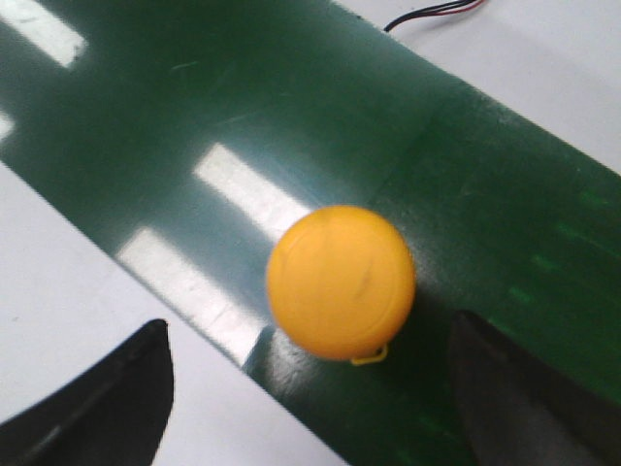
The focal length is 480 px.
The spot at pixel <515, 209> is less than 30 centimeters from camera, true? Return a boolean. true
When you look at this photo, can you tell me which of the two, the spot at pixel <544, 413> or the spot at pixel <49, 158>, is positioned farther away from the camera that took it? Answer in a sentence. I'd go with the spot at pixel <49, 158>.
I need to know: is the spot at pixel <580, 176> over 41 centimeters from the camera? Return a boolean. false
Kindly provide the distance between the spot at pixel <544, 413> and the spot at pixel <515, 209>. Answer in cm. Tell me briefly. Roughly 12.7 centimeters in a straight line.
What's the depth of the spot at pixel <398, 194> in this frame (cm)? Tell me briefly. Estimated at 19.6 centimeters.
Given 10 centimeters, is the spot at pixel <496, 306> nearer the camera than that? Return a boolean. false
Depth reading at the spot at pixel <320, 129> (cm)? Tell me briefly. Approximately 20.6 centimeters.
